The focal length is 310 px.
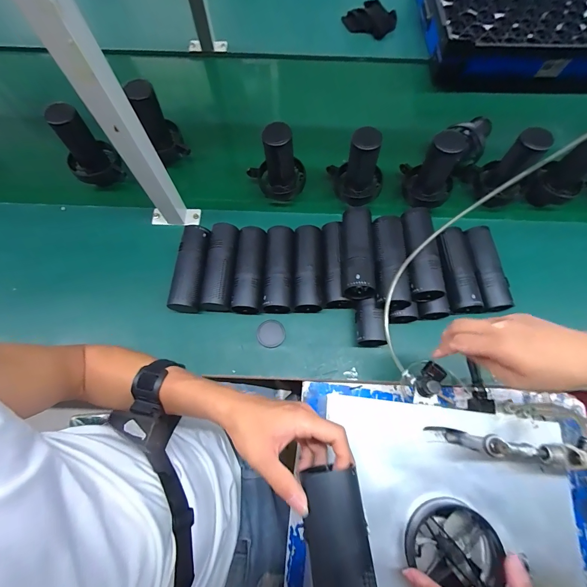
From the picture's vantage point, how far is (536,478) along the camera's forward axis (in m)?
0.377

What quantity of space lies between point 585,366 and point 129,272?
74.6 centimetres

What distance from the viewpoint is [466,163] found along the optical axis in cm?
68.1

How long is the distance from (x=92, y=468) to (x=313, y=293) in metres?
0.384

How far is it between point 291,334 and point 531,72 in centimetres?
92.1

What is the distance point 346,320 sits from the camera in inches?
23.29

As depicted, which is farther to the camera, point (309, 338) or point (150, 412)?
point (309, 338)

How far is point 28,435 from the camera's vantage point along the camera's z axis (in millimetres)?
249

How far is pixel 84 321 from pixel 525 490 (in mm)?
794

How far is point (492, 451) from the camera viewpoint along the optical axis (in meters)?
0.339

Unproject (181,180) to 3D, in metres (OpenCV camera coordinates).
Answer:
(-0.269, -0.272, 0.744)

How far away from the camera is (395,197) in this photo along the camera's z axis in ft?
2.314

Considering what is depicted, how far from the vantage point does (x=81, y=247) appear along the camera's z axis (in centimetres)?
67.7

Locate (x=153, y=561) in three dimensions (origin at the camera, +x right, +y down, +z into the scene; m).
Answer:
(-0.136, 0.261, 0.300)

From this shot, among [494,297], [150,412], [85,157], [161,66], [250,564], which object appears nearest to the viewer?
[150,412]

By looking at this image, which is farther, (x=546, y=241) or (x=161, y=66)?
(x=161, y=66)

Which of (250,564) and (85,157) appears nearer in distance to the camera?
(250,564)

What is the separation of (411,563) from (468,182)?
2.362 ft

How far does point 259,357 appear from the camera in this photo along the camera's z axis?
572mm

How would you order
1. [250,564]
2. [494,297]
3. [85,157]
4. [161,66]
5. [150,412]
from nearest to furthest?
[150,412], [250,564], [494,297], [85,157], [161,66]

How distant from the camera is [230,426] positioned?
308 millimetres

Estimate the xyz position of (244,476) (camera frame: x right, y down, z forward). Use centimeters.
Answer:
(-7.9, 29.6, 50.0)

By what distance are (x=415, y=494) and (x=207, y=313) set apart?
43.9cm
